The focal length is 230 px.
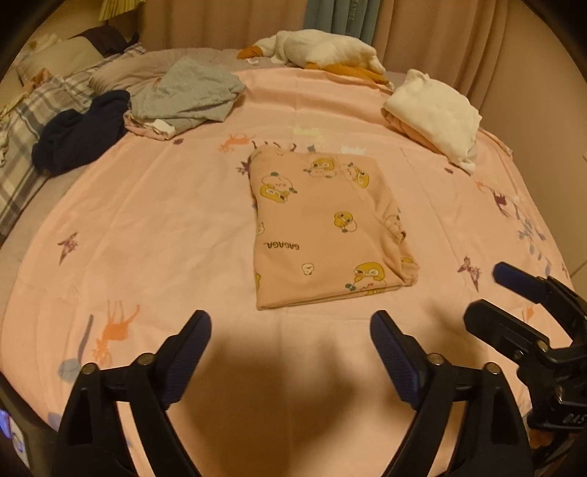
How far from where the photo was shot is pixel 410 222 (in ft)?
0.945

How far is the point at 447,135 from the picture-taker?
403 mm

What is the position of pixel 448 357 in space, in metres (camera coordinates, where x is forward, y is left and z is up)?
(0.180, -0.165, -0.113)

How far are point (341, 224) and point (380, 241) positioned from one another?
0.152 ft

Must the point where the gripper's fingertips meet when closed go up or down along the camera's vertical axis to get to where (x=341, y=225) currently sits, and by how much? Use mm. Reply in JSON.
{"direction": "up", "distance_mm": 62}

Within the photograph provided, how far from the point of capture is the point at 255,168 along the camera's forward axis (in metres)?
0.270

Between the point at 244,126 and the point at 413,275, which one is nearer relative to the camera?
the point at 413,275

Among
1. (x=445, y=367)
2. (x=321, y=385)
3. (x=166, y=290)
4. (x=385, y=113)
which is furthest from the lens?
(x=385, y=113)

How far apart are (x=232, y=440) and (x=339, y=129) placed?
53.8 cm

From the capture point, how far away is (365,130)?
1.491 feet

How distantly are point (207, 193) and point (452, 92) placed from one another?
656mm

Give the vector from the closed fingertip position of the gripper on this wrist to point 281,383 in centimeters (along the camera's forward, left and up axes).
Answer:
(2.9, 0.9, -7.1)

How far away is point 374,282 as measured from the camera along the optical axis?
0.670 feet

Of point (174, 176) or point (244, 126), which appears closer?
point (174, 176)

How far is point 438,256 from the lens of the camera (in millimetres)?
258

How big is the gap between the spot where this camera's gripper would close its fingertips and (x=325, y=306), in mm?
81

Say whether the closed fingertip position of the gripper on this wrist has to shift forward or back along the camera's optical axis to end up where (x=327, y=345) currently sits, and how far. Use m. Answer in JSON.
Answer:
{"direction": "forward", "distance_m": 0.052}

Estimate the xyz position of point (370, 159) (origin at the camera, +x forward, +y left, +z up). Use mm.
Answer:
(304, -114, 136)

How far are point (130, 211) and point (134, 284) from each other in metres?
0.120

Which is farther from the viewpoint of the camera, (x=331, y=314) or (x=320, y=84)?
(x=320, y=84)

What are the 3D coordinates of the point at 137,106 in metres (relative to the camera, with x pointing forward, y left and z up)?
(0.333, 0.341, 0.316)

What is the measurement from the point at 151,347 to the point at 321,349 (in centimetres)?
15.1

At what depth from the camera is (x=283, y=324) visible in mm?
190

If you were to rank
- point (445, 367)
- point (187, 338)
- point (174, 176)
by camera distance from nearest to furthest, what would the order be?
point (445, 367)
point (187, 338)
point (174, 176)

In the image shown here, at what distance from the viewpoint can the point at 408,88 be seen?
41.6cm

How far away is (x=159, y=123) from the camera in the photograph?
35.2 cm

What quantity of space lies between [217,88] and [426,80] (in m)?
0.543
